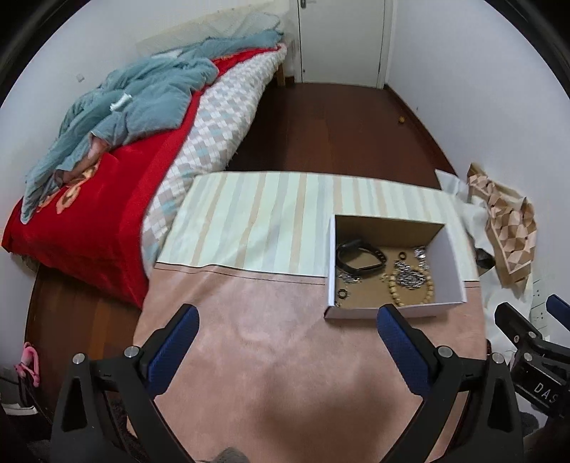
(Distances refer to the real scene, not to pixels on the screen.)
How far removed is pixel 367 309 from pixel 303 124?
1.41m

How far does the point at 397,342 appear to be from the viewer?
86 millimetres

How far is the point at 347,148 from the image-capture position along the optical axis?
1.17m

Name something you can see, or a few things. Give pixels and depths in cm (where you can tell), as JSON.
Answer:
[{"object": "wooden bead bracelet", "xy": [429, 290]}, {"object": "black watch band", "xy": [360, 257]}, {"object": "silver chain", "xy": [410, 276]}, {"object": "white cardboard box", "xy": [369, 291], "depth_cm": 29.1}, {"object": "bed", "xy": [89, 220]}, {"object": "striped cloth", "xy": [271, 213], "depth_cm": 36.8}]

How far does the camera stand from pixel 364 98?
1591 mm

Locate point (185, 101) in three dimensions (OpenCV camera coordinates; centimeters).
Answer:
(-30.9, -43.1, 51.6)

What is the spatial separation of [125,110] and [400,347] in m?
0.82

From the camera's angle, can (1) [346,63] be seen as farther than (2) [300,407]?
Yes

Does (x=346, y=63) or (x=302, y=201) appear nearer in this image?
(x=302, y=201)

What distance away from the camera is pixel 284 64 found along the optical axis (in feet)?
5.42

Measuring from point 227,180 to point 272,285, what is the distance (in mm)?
244

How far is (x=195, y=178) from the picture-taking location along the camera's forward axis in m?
0.43

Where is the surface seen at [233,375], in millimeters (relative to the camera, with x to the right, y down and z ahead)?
(-69, 175, 242)

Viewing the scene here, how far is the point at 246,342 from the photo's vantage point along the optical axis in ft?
0.87

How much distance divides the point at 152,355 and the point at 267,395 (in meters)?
0.22

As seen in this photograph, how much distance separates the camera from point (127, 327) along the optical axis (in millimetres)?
684

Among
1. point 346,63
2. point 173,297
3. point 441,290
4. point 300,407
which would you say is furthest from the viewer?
point 346,63

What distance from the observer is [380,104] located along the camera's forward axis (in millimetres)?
1529
